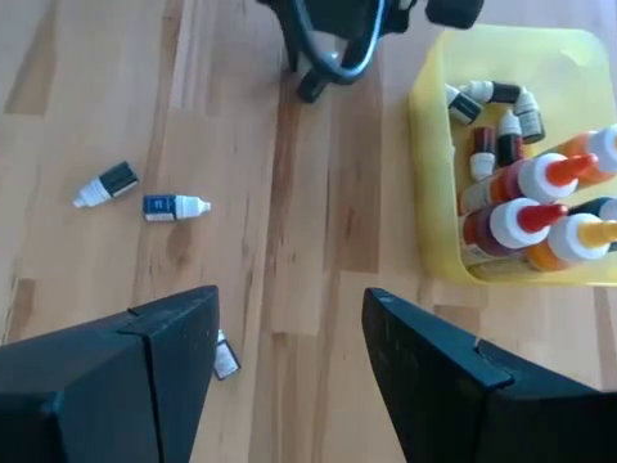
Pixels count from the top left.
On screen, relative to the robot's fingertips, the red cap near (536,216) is higher.
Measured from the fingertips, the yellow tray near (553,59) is 35.0 centimetres away.
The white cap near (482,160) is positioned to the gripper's right.
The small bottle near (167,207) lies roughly 20.9 centimetres from the fingertips.
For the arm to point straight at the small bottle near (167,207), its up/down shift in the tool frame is 3.3 centimetres down.
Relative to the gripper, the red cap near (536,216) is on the right.
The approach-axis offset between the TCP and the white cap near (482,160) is 23.3 centimetres.
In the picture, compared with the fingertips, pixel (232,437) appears lower.
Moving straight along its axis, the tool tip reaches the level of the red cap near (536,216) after 11.8 centimetres.
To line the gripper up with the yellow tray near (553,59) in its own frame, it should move 22.4 centimetres right and 6.9 centimetres up.
